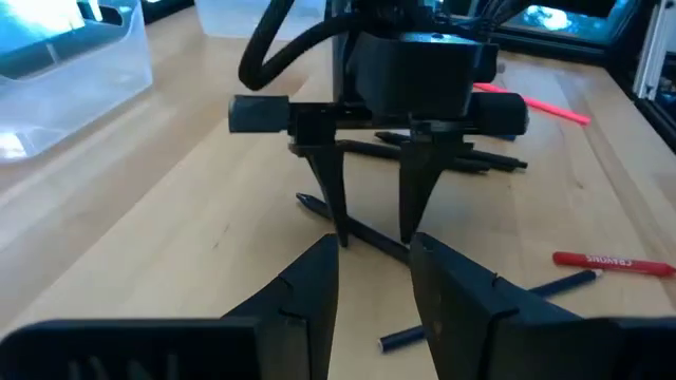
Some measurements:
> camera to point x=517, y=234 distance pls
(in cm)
27.3 centimeters
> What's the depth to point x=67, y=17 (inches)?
15.5 inches
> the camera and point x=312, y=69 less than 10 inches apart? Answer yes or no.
no
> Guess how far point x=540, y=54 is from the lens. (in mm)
611 millimeters
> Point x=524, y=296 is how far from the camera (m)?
0.067 meters
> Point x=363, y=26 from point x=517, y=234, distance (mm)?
198 millimeters
